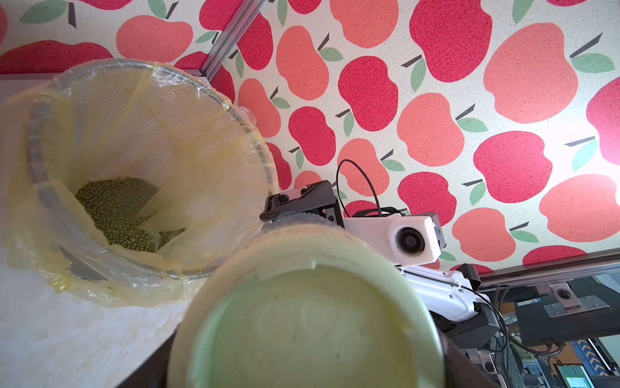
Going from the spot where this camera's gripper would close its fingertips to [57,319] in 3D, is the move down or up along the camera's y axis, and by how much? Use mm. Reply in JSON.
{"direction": "down", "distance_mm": 117}

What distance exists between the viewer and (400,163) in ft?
2.092

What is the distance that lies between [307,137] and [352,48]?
0.865 ft

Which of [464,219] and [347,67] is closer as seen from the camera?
[347,67]

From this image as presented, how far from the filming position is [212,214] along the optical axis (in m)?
0.338

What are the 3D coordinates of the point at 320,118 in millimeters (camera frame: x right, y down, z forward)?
(46, -209, 672)

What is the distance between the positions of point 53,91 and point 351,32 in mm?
583

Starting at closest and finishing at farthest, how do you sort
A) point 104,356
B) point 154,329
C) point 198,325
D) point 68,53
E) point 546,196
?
1. point 198,325
2. point 104,356
3. point 154,329
4. point 68,53
5. point 546,196

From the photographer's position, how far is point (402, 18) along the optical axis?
50.5 centimetres

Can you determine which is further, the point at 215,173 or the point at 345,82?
the point at 345,82

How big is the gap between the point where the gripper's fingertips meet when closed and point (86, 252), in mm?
158

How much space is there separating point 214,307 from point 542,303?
0.960m

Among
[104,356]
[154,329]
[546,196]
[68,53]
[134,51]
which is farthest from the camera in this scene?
[546,196]

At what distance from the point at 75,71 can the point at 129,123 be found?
102 mm

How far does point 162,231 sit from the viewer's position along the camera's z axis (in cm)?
38.3

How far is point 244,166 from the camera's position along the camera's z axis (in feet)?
1.043

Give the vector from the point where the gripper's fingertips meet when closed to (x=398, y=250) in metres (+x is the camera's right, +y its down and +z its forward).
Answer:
(0.078, -0.002, 0.088)

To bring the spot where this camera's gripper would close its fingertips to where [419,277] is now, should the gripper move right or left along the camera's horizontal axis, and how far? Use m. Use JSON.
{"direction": "right", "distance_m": 0.173}

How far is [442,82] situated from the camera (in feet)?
1.718

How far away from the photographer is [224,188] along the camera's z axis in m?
0.331

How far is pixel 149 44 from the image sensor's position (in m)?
0.515

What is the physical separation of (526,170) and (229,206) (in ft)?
2.280

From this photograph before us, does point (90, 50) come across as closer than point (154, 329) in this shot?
No

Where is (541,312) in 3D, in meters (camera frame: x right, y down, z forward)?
(0.662, 0.322, 0.607)

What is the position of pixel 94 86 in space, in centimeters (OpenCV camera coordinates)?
(-19.9, -9.2, 20.4)

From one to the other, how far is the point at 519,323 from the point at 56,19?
3.954 ft

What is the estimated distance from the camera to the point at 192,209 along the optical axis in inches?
14.22
